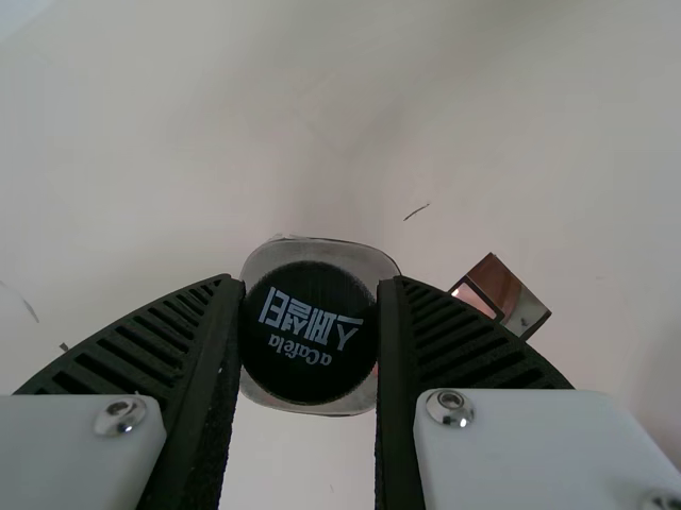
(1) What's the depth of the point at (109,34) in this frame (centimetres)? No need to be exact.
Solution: 32 cm.
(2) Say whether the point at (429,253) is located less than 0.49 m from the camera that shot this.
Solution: Yes.
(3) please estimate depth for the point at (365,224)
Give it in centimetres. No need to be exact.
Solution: 30 cm.
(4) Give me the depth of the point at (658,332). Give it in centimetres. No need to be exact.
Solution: 28 cm.
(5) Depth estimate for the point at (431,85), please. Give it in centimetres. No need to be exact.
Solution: 32 cm.
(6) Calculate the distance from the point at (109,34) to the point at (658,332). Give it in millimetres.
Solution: 462 mm.
